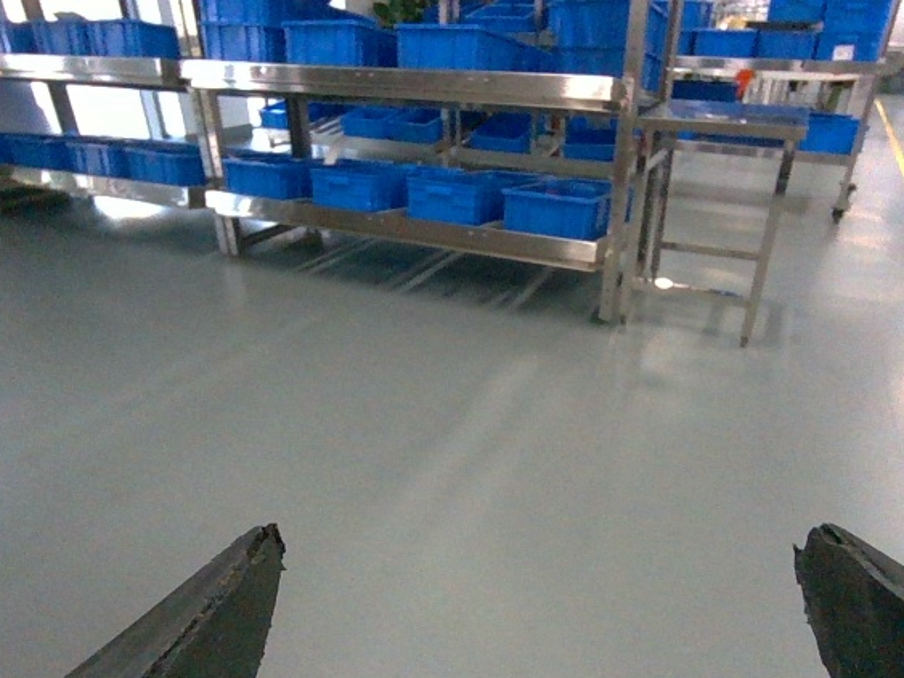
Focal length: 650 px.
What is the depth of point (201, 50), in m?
2.773
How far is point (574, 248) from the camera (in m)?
2.351
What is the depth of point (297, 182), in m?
2.818
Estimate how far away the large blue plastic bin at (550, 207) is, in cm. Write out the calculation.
Real size ~ 38.5 cm
Endpoints: (507, 204), (609, 211)
Size in the image = sqrt((609 - 507)**2 + (211 - 204)**2) = 102 px
Depth = focal length * real size / size in the image = 650 * 38.5 / 102 = 245.3 cm
